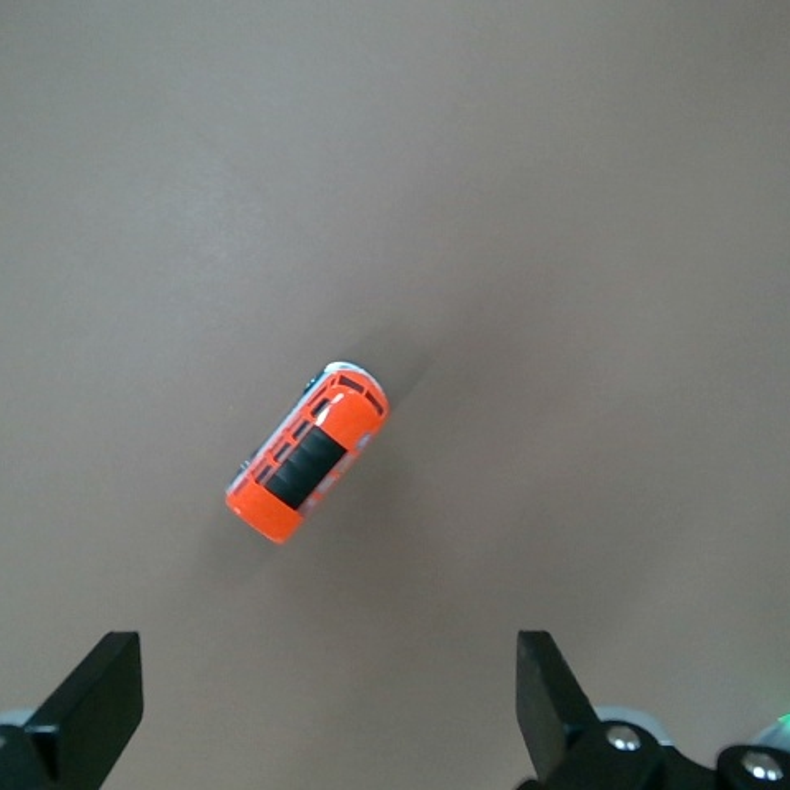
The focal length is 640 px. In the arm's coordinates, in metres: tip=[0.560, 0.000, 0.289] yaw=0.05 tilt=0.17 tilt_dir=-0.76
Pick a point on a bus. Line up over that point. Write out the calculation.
Bus: at (308, 453)
Going straight down, the gripper lands at: (309, 424)
Error right in the picture ≈ -0.001 m
Error up in the picture ≈ -0.016 m
Picture right, in the arm's axes = (cos(yaw), sin(yaw)) = (cos(0.05), sin(0.05)) = (0.999, 0.050)
Picture up, in the arm's axes = (-sin(yaw), cos(yaw)) = (-0.050, 0.999)
Move = error right × picture right + error up × picture up = -0.001 × (0.999, 0.050) + (-0.016) × (-0.050, 0.999) = (0.000, -0.016) m
New position = tip + move = (0.560, 0.000) + (0.000, -0.016) = (0.560, -0.016) m
Distance to move = √(0.000² + (-0.016)²) = 0.016 m
Already lined up (within 0.02 m)? 0.016 < 0.02, so yes
